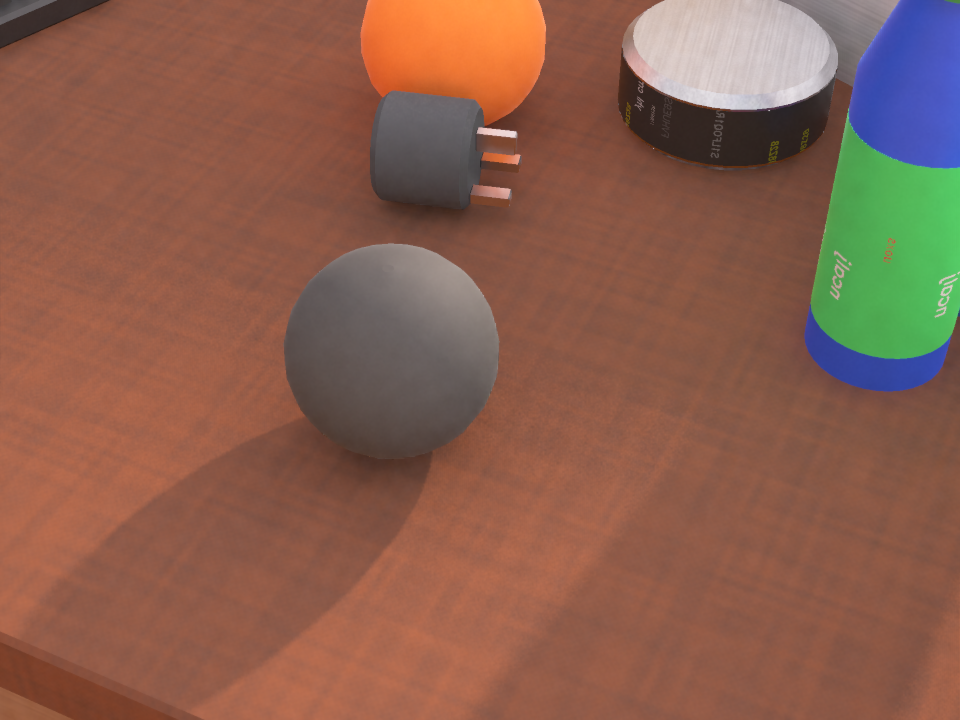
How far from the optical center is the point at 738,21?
624mm

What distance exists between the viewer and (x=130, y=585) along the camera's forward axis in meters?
0.458

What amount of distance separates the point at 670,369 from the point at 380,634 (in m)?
0.145

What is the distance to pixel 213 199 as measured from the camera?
1.949 feet

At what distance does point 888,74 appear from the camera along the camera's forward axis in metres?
0.450

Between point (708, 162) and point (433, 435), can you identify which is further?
point (708, 162)

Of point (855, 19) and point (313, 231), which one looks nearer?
point (313, 231)

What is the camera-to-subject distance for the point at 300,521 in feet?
1.562

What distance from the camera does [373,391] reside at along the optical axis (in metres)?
0.452

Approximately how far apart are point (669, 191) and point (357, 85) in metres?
0.144

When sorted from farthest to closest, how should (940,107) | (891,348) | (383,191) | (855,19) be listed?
1. (855,19)
2. (383,191)
3. (891,348)
4. (940,107)

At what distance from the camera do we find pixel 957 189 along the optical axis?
1.517ft

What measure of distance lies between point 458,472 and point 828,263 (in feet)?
0.452

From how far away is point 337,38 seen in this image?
2.226 ft

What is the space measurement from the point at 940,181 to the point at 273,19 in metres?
0.338

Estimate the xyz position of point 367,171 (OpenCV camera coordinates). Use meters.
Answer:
(-0.044, -0.074, 0.608)

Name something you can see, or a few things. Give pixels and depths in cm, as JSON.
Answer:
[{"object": "can", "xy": [726, 81], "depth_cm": 59.2}, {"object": "ball", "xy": [391, 351], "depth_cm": 45.0}]

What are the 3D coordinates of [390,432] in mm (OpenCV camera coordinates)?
(-26, 21, 460)
